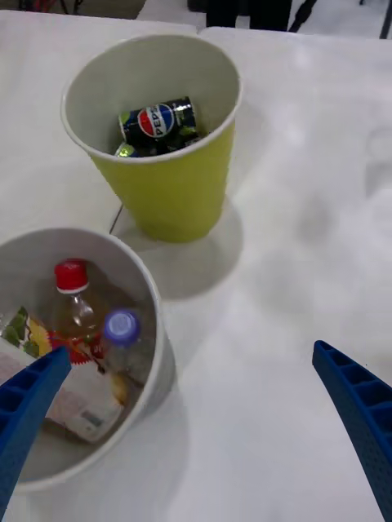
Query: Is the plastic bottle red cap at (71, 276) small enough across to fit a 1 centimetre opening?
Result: nope
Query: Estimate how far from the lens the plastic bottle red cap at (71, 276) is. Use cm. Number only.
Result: 32.7
